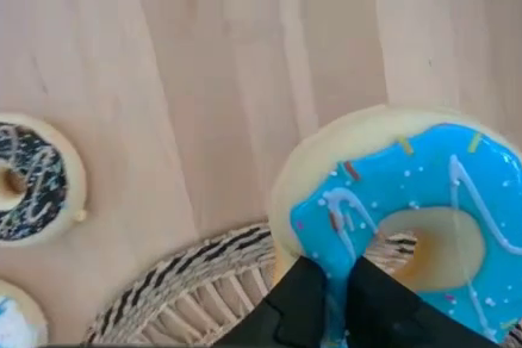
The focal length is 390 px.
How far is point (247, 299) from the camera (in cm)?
27.4
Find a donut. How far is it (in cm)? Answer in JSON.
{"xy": [7, 172], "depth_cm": 23.2}
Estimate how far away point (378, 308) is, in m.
0.07
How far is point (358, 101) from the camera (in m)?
0.25
